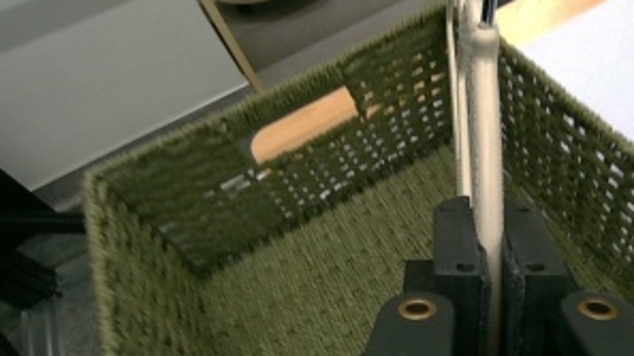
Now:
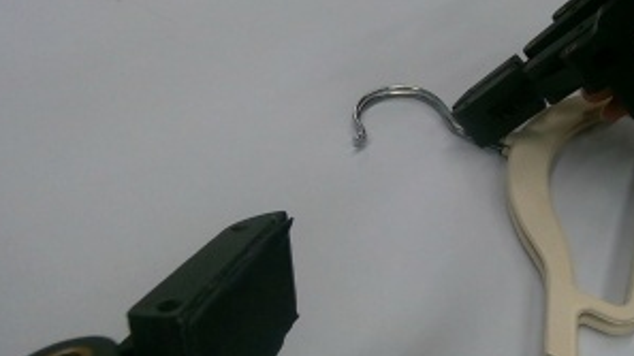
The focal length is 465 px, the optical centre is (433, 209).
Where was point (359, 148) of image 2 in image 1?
out of view
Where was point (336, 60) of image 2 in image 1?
out of view
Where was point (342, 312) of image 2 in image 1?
out of view
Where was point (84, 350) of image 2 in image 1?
on the gripper
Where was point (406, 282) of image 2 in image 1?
out of view
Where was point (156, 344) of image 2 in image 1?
on the gripper
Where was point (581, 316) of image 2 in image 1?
out of view
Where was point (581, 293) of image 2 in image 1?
out of view
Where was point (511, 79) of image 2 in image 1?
out of view
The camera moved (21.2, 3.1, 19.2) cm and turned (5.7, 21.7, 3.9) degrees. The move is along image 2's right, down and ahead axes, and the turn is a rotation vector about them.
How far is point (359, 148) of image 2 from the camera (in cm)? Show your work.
Match in image 1: out of view, so can't triangulate
Estimated depth ≈ 22.3 cm
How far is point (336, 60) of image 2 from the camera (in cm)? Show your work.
Match in image 1: out of view, so can't triangulate
Estimated depth ≈ 26.8 cm
